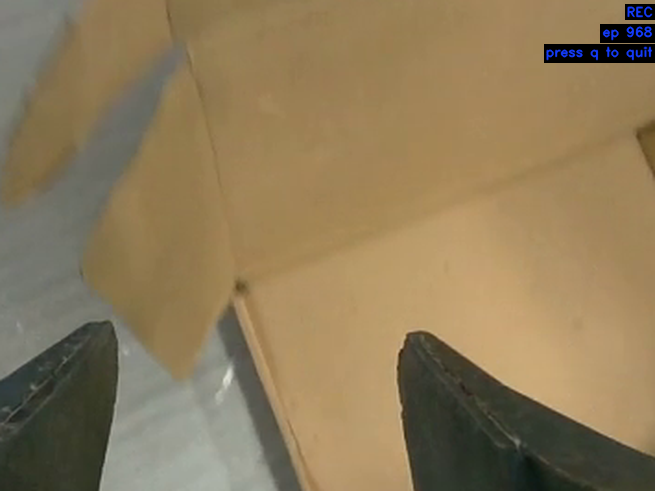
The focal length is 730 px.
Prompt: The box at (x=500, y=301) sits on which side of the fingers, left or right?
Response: Right, that's it.

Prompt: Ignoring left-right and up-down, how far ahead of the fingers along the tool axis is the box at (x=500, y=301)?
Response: 6.3 inches along the approach axis.

